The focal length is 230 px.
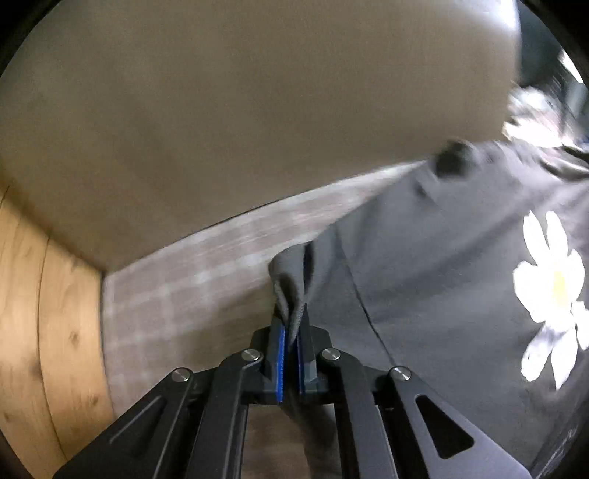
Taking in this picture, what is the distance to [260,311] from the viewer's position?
17.3 centimetres

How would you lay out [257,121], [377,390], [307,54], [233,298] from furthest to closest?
[233,298] > [257,121] > [307,54] > [377,390]

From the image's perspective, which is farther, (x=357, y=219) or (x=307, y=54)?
(x=357, y=219)

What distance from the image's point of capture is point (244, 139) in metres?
0.15

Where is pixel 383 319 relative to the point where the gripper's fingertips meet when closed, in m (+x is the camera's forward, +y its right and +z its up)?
(0.010, 0.062, -0.014)

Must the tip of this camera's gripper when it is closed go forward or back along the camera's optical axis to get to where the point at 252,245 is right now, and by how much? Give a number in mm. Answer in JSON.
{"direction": "forward", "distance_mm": 66}

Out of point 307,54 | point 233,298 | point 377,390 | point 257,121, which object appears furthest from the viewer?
point 233,298

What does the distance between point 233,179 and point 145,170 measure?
2.94 inches

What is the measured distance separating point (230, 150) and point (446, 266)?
0.18m

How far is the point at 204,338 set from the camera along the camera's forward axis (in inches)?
6.80

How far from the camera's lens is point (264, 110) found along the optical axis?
13.5 cm

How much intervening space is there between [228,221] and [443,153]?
0.23 meters

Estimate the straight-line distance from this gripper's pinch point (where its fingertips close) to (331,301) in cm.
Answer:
3.3

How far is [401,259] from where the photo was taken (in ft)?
0.49

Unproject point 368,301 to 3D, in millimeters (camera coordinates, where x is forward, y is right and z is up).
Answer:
(145, 52, -37)

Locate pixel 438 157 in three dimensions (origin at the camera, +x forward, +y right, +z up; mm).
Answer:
(178, 145, 88)

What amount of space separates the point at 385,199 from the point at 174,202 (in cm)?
18.0

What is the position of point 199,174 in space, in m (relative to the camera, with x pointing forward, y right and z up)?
(0.163, -0.074, 0.057)

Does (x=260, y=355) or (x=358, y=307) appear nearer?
(x=260, y=355)

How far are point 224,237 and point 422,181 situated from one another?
0.618 ft

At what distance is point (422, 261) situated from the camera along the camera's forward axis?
0.475 ft

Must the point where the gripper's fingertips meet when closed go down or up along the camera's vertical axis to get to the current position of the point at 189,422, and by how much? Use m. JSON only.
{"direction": "down", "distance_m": 0.020}

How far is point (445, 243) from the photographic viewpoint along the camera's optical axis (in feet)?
0.48

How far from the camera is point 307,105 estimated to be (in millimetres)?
138

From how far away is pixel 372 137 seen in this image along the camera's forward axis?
0.17 meters

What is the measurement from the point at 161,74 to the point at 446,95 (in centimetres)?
23.0

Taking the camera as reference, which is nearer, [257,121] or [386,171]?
[257,121]
